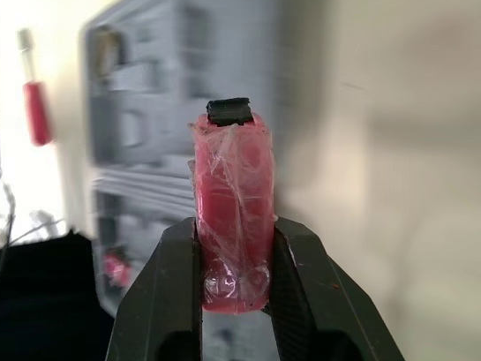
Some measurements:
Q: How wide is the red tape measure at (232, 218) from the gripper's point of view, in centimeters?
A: It's about 1.8 cm across.
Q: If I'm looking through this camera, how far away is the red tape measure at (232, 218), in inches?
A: 3.0 in or so.
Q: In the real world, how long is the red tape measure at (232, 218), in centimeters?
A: Approximately 5.1 cm.
